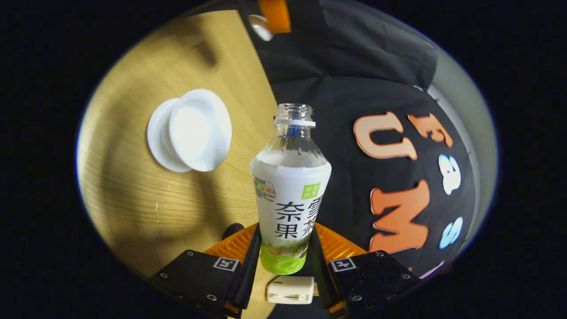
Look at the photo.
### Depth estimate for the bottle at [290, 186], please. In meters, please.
Maybe 0.079 m.

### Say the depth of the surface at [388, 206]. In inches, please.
I'd estimate 16.9 in.

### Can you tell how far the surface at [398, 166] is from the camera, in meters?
Around 0.484 m.

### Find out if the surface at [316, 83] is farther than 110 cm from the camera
No.

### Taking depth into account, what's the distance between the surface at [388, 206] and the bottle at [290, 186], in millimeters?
~568 mm

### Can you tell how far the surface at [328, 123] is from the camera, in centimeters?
Roughly 63.9 cm from the viewpoint.

